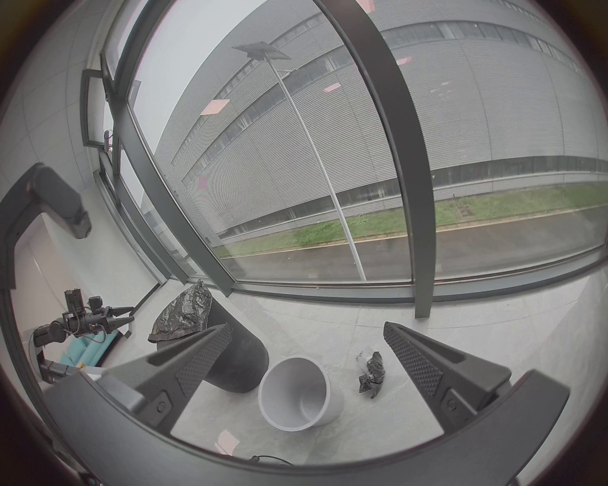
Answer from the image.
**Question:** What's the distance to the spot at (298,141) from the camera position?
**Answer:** Around 50.5cm

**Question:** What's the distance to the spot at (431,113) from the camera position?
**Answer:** Around 29.1cm

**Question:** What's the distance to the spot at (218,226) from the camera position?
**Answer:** Around 101.4cm

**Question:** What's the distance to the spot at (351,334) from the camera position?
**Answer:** Around 66.6cm

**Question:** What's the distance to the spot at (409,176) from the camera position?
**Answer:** Around 31.4cm

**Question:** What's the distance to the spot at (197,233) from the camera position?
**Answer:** Around 119.6cm

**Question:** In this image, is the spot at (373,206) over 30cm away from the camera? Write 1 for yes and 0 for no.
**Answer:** 1

